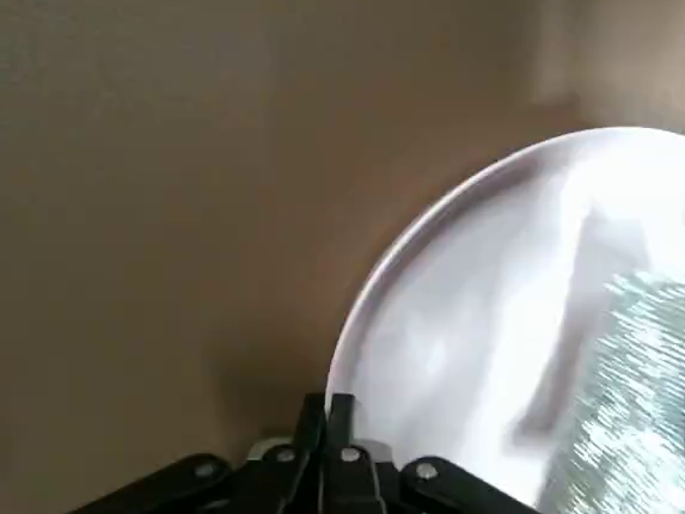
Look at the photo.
**Question:** Please identify which of the surface at (240, 116) and the surface at (548, 418) is nearest the camera.
**Answer:** surface at (240, 116)

**Question:** For my depth test, please say which of the surface at (395, 418) and the surface at (306, 157) is the farther object.
**Answer:** surface at (395, 418)

**Question:** Estimate the distance between the camera and the surface at (656, 287). Report lengths in cm. Digits only.
**Answer:** 19.0

**Question:** Work out how far the surface at (548, 418) is from the surface at (306, 157). Report lengths in cm. Digits only.
**Answer:** 14.8

**Question:** Depth to the surface at (572, 501), please. Report lengths in cm. Digits only.
**Answer:** 19.9

**Question:** Say the depth of the surface at (493, 393). Report lengths in cm. Digits only.
**Answer:** 18.3

